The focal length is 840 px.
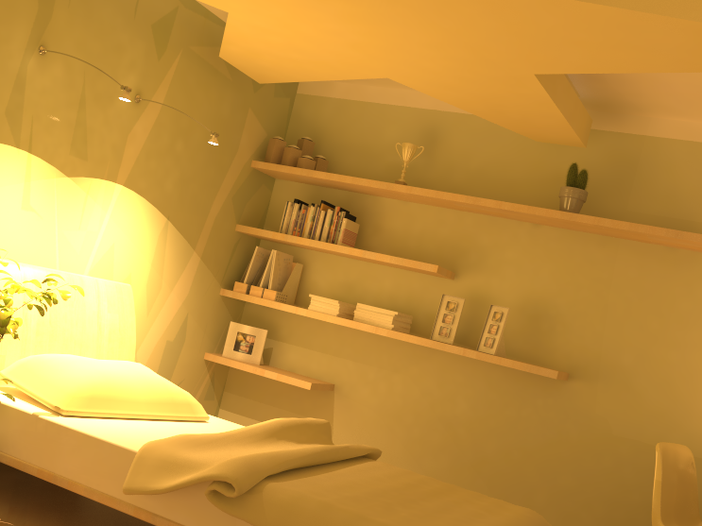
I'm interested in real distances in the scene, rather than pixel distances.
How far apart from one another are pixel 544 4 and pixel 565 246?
1995mm

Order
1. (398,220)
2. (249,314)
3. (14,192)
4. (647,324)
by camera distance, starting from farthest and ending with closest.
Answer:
(249,314), (398,220), (647,324), (14,192)

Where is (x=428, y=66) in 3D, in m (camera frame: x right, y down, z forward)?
(0.34, -0.86, 3.73)

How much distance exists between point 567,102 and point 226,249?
2.19 meters

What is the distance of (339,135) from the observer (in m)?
5.25

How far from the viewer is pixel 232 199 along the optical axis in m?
5.03

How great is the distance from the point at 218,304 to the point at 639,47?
2.99 meters

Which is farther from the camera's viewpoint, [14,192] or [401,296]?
[401,296]

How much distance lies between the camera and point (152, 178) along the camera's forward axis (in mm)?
4369

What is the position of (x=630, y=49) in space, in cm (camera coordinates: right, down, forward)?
(99, -75, 297)

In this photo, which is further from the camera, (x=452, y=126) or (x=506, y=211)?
(x=452, y=126)

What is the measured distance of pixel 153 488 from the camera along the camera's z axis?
2672 mm

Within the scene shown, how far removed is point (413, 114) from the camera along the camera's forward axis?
5.05 metres

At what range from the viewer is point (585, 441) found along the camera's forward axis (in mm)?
4338

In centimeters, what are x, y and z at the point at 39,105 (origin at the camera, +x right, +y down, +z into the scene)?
(-134, -67, 365)

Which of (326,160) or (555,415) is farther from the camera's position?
(326,160)

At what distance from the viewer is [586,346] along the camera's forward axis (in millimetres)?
4414

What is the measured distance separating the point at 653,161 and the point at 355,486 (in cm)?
254

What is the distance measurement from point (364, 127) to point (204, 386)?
1.87 m

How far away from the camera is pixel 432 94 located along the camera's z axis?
13.6 feet

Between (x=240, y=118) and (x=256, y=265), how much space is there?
2.89 feet

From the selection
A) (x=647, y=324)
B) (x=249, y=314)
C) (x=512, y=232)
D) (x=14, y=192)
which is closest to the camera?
(x=14, y=192)

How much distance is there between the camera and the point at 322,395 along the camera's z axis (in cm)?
502
